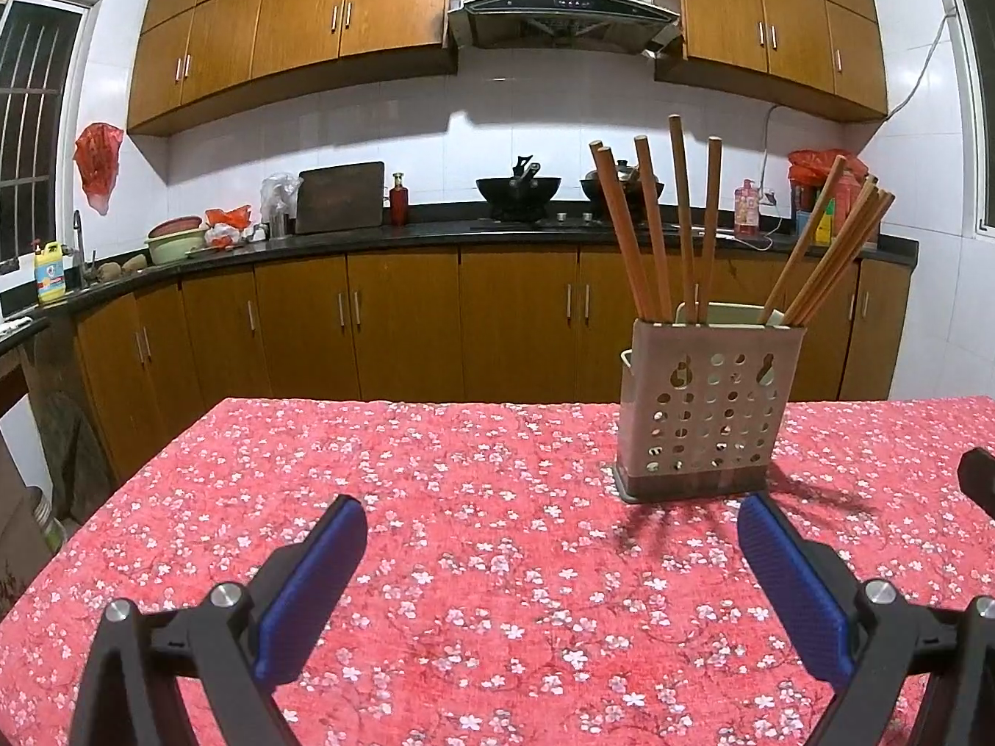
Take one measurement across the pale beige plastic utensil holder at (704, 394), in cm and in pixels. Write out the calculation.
True size ≈ 15.2 cm
Opposite edges: (704, 496), (714, 303)
Size in the image = sqrt((714 - 704)^2 + (496 - 303)^2) = 193 px
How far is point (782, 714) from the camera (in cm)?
15.3
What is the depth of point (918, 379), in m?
1.522
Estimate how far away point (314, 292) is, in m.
1.332
